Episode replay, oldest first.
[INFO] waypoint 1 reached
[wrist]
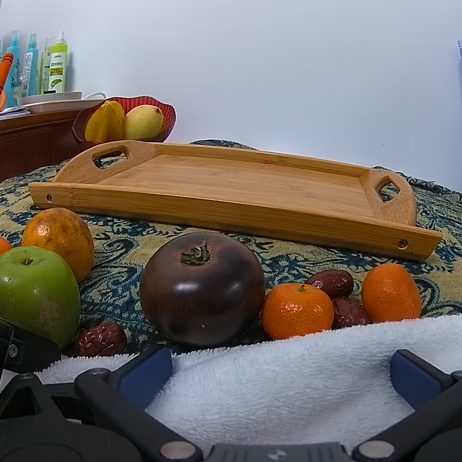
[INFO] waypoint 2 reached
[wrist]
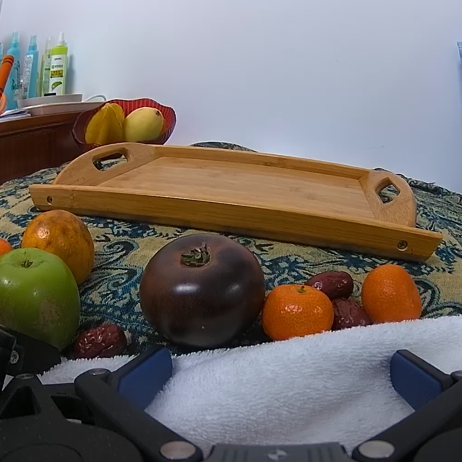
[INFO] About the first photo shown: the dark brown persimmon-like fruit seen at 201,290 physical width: 6.2 cm
